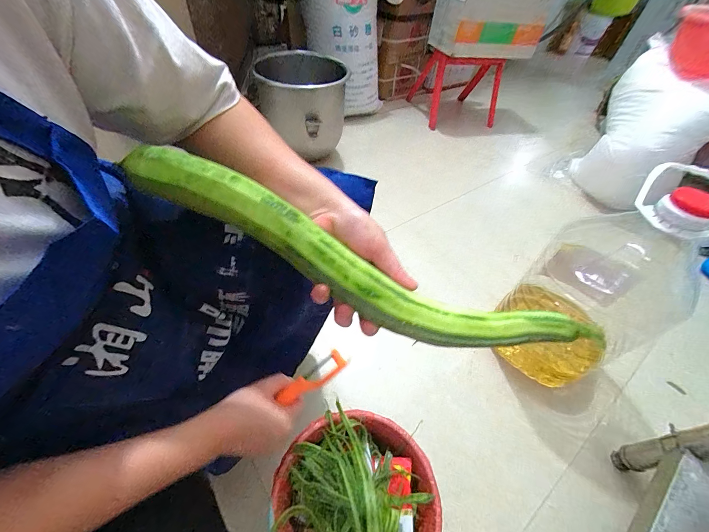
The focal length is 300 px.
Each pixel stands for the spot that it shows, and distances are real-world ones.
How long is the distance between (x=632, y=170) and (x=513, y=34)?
0.785 metres

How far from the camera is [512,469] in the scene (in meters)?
0.663

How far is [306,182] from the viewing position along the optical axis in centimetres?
31.2

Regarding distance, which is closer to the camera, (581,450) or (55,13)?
(55,13)

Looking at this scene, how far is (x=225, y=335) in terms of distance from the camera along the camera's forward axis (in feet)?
1.473

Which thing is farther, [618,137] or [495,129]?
[495,129]

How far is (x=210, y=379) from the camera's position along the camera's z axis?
0.454 m

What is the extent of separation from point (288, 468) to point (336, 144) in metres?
1.231

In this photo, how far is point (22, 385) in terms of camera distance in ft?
0.817

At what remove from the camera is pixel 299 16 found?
4.631ft

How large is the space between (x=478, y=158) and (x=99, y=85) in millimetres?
1501

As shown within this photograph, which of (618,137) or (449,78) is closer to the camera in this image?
(618,137)

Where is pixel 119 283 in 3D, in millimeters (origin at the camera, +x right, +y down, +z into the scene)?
(-263, 20, 335)

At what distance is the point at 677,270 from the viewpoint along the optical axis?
61.6cm

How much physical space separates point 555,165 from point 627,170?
1.035 feet

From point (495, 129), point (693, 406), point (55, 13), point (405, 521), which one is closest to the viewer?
point (55, 13)

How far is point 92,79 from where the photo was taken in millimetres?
220

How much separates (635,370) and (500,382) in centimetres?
39.7

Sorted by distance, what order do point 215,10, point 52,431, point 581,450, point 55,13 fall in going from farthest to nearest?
point 215,10 > point 581,450 > point 52,431 > point 55,13

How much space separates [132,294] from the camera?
1.123ft

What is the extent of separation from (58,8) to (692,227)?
0.802m

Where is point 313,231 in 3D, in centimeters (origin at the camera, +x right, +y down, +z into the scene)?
(-3.7, -3.1, 26.9)

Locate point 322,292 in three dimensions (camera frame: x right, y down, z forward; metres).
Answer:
(-0.028, 0.023, 0.268)
